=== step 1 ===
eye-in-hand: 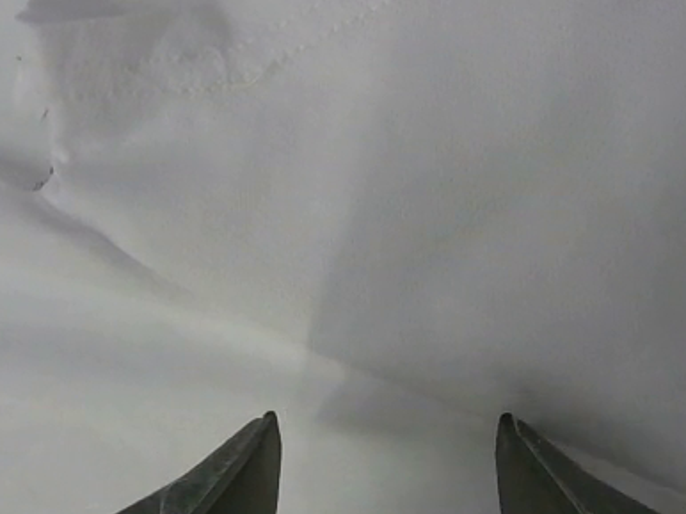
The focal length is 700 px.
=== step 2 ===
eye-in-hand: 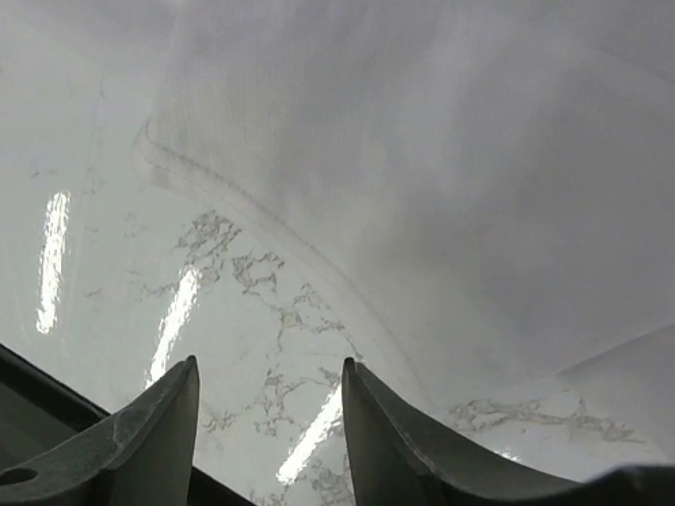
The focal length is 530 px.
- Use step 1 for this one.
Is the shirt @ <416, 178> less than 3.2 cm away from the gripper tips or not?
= No
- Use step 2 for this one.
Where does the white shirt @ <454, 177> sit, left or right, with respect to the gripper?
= right
